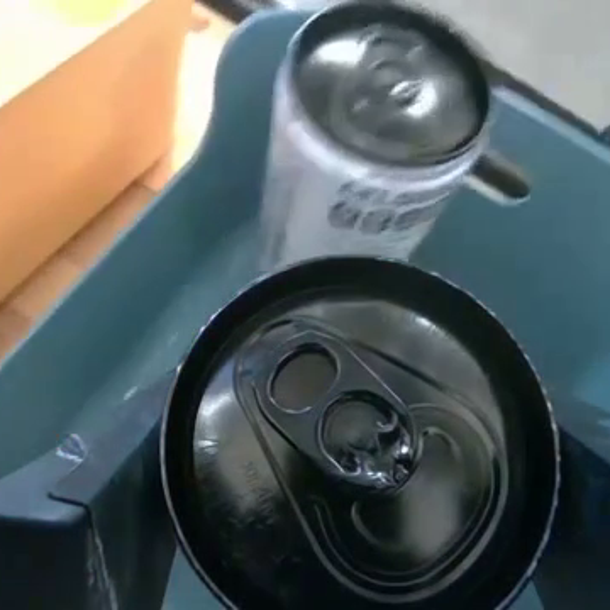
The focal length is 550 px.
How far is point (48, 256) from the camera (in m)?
0.262
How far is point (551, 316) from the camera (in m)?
0.228
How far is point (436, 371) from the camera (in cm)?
8.5
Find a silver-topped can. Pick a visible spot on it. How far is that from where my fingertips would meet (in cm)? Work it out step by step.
Where the fingertips would meet: at (350, 396), depth ≈ 10.9 cm
Silver-topped can: at (380, 87), depth ≈ 13.7 cm
Ahead = object depth − fingertip depth = 13.7 − 10.9 = 2.8 cm
Right of the fingertips ≈ 1.0 cm
Down from the fingertips ≈ -7.2 cm
Straight-line distance = √(ahead² + right² + down²) = √(2.8² + 1.0² + (-7.2)²) = 7.8 cm
